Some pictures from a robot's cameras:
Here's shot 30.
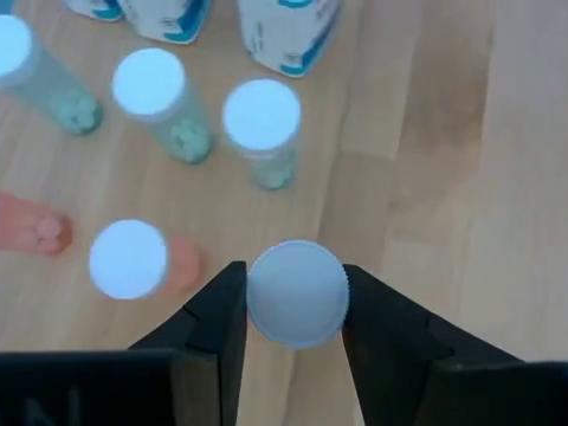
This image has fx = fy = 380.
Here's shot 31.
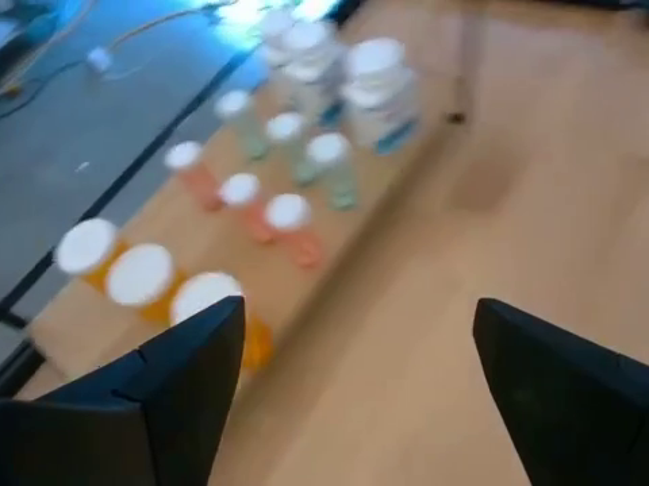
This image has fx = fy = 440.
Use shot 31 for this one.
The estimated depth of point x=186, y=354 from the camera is 74 millimeters.
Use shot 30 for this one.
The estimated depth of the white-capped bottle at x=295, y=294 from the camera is 92 millimeters.
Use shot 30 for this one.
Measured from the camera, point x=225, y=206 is 187 millimeters away.
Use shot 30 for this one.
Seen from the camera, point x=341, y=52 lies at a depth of 203 millimeters.
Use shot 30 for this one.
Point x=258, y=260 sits 94 millimeters from the camera.
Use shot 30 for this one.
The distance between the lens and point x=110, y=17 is 204 millimeters.
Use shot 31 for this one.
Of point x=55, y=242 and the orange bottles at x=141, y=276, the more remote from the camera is point x=55, y=242.
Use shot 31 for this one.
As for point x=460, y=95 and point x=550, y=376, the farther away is point x=460, y=95.
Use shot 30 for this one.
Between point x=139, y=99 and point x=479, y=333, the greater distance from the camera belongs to point x=479, y=333.
